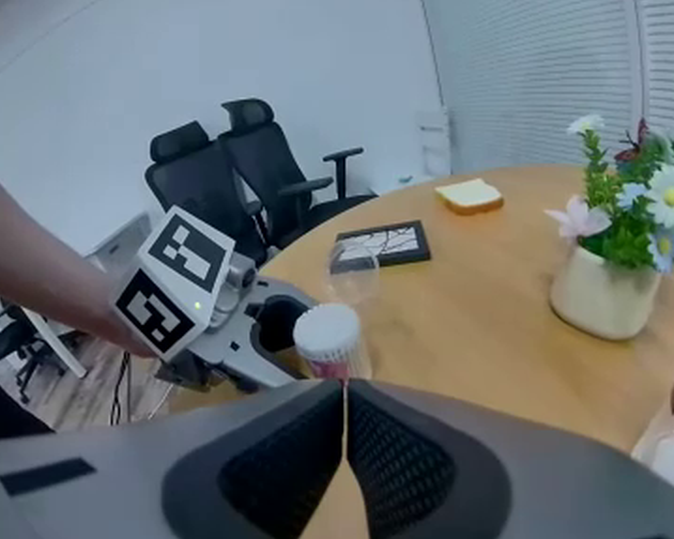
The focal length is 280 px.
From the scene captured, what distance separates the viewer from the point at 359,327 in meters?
0.224

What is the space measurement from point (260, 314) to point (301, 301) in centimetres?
4.4

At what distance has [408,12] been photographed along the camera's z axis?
1253 millimetres

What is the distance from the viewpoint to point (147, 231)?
5.658ft

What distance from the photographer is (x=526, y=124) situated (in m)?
0.864

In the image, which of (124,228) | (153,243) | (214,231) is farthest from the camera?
(124,228)

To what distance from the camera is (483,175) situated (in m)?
0.640

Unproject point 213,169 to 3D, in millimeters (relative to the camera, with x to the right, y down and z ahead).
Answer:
(-723, -565, 1516)

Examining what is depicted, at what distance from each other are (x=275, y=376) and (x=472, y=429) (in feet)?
0.582

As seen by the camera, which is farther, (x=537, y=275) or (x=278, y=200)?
(x=278, y=200)

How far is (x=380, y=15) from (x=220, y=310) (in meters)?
1.883

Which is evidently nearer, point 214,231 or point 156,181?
point 214,231

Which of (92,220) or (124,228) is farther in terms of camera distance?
(92,220)

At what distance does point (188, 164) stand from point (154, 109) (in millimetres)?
430

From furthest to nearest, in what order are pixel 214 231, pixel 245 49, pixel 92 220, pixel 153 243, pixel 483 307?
pixel 92 220 > pixel 245 49 > pixel 483 307 > pixel 214 231 > pixel 153 243

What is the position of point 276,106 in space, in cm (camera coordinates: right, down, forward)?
(-36.3, -95.4, 149.8)

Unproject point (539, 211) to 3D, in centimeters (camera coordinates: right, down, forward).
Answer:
(35.9, -9.8, 42.8)

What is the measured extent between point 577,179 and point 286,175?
4.323 feet

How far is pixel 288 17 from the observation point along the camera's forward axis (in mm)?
1259

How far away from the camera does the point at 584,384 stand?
18.3 cm

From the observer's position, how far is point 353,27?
1.312 m

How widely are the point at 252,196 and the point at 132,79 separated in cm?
105.8

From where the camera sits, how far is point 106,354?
1744mm
